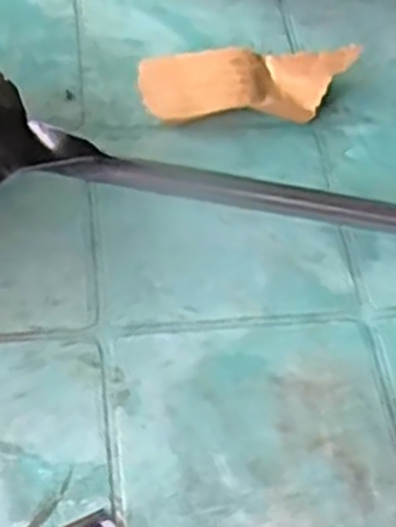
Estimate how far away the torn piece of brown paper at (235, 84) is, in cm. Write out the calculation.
Edges: (137, 68), (353, 63)
Actual size ≈ 10.2 cm
Apparent size = √((353 - 137)² + (68 - 63)²) = 216 px
Focal length ≈ 890 px
Distance = focal length × actual size / apparent size = 890 × 10.2 / 216 = 42.0 cm
